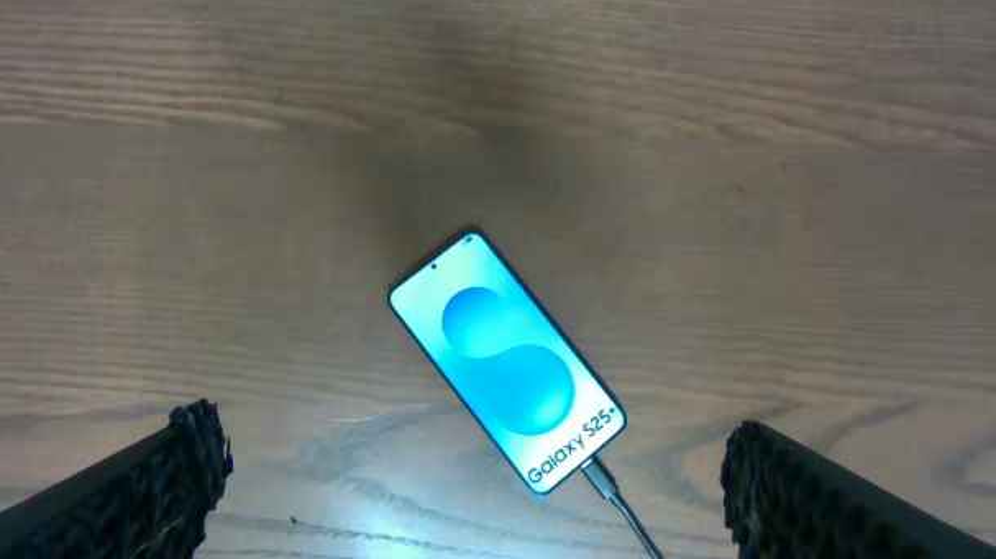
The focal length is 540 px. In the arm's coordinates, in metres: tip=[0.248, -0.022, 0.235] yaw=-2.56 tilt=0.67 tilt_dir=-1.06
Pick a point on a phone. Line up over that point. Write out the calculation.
Phone: pixel (542, 404)
Where the gripper would land: (450, 399)
Gap right in the image ≈ 0.056 m
Gap up in the image ≈ -0.002 m
Image right, in the arm's axes = (cos(yaw), sin(yaw)) = (cos(-2.56), sin(-2.56)) = (-0.836, -0.549)
Image up, in the arm's axes = (-sin(yaw), cos(yaw)) = (0.549, -0.836)
Move = gap right × image right + gap up × image up = 0.056 × (-0.836, -0.549) + (-0.002) × (0.549, -0.836) = (-0.048, -0.029) m
Target = tip + move = (0.248, -0.022) + (-0.048, -0.029) = (0.200, -0.051) m
Distance to move = √((-0.048)² + (-0.029)²) = 0.056 m
Lined up before moving (within 0.02 m)? 0.056 ≥ 0.02, so no
